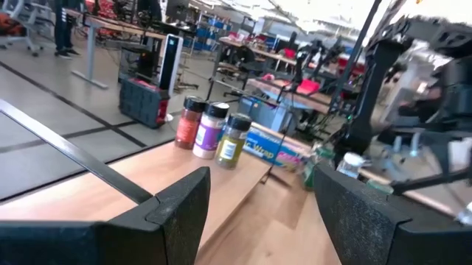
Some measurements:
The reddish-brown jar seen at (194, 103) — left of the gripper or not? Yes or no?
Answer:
Yes.
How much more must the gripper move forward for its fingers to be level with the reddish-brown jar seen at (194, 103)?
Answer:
About 35.1 cm.
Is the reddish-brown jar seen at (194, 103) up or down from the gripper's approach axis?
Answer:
Down.
